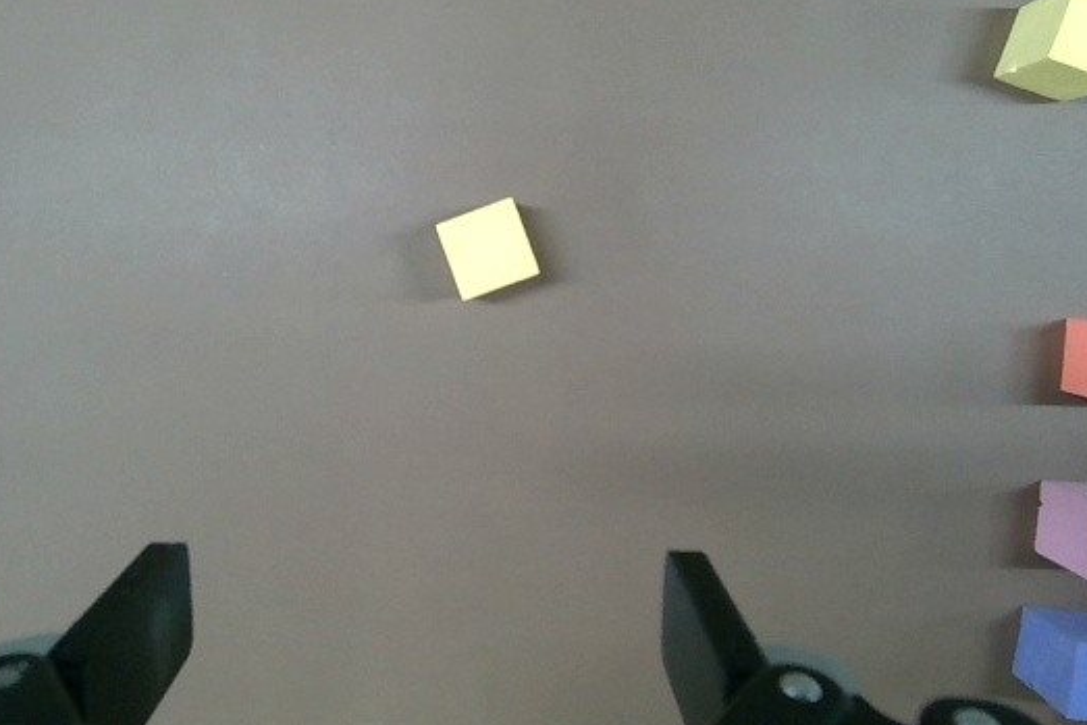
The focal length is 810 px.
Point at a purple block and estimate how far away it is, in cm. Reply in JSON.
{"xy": [1075, 655], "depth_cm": 59.4}
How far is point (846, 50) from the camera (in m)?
0.637
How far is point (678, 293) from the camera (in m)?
0.648
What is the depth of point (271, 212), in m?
0.653
